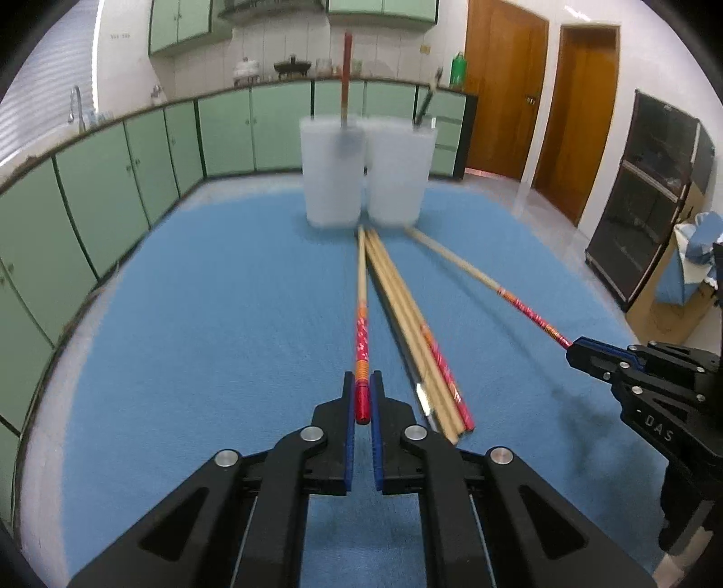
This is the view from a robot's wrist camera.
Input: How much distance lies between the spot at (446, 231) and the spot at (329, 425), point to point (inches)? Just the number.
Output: 12.2
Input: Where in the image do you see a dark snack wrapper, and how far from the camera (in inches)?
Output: Not in the image.
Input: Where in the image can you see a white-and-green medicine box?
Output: Not found.
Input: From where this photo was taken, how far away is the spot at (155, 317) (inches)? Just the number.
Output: 8.0
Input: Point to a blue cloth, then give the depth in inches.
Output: (203, 316), 8.3 inches
